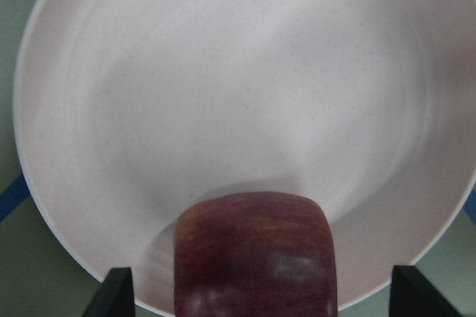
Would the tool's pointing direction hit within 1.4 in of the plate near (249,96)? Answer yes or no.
No

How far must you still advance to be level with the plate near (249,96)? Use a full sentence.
In the pointing direction, the distance still to close between the jaws and the plate near (249,96) is 5.0 cm.

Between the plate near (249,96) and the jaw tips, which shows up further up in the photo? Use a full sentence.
The plate near (249,96) is further up in the photo.

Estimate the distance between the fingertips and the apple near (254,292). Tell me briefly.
The apple near (254,292) lies roughly 0.9 cm from the fingertips.

